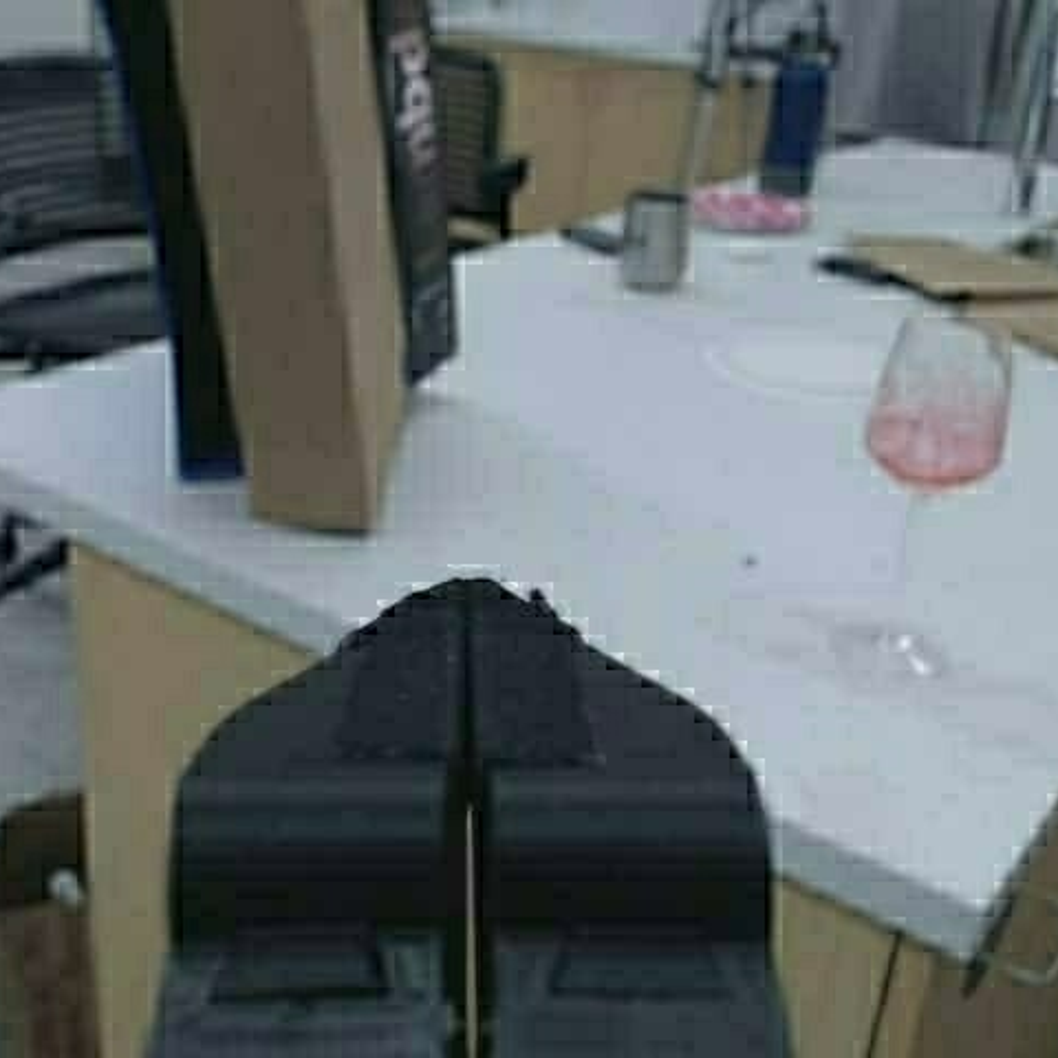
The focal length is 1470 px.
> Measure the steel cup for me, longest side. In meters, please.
0.11 metres.
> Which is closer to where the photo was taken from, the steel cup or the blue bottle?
The steel cup.
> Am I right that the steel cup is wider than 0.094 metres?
Nope.
